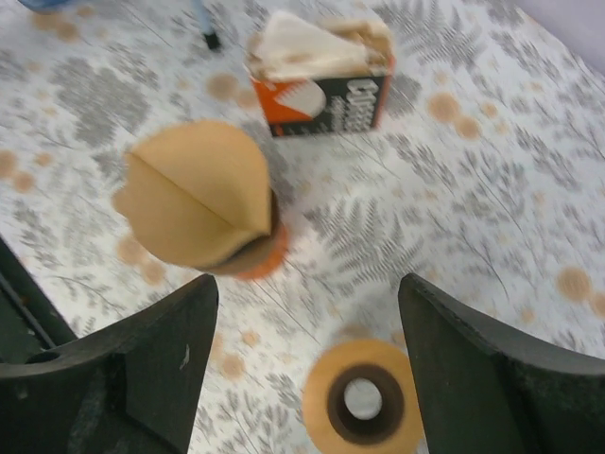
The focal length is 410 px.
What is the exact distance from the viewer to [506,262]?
47.5 cm

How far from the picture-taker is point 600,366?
0.223 feet

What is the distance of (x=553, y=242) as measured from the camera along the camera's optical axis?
1.563 ft

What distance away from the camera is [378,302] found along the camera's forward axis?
18.70 inches

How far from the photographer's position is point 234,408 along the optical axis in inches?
18.14

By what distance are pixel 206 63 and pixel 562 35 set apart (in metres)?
0.472

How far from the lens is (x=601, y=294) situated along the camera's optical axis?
18.15 inches

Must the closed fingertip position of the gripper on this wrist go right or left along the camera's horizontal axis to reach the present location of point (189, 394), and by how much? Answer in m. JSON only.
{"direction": "left", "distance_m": 0.034}

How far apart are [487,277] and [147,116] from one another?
47.2 centimetres

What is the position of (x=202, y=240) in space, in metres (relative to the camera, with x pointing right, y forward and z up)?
(-0.076, 0.314, -0.011)

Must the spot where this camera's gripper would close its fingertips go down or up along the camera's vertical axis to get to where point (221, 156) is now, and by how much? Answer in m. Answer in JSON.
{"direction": "up", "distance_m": 0.073}

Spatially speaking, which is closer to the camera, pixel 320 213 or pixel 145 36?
pixel 320 213

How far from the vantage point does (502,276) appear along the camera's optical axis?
1.549 feet

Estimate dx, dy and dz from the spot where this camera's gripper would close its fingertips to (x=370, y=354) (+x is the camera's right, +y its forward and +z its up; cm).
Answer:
(5.2, 17.5, -8.2)

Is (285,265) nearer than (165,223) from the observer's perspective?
No

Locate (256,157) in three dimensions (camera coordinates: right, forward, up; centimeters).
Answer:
(-3.3, 29.2, 4.9)

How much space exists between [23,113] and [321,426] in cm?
55.3

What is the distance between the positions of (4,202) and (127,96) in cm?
20.8

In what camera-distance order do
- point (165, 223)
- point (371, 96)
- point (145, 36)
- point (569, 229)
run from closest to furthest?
point (165, 223), point (371, 96), point (569, 229), point (145, 36)

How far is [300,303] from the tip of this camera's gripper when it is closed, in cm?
33.8

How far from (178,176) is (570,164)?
0.463 metres

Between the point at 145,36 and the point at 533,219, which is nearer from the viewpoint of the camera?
the point at 533,219

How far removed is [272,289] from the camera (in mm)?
486

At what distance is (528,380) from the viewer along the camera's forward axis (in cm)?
5.9

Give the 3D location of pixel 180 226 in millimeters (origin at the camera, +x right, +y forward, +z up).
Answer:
(-93, 313, 0)

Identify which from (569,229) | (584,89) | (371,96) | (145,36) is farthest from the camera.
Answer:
(145,36)

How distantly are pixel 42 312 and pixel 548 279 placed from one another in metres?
0.607
